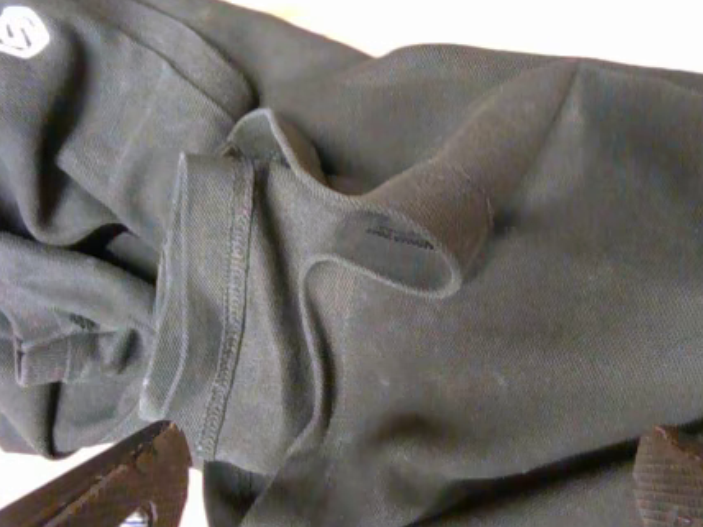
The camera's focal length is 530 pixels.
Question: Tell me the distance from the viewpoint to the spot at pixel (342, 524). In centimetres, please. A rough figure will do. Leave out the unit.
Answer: 17

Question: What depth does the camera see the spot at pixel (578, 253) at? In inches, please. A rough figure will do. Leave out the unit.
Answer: 6

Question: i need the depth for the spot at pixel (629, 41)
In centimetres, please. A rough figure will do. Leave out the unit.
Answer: 16

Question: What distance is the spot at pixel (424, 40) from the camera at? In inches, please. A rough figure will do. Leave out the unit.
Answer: 7

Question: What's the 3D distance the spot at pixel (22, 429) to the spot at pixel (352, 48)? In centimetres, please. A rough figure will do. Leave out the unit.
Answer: 21

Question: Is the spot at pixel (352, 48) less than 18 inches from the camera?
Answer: yes

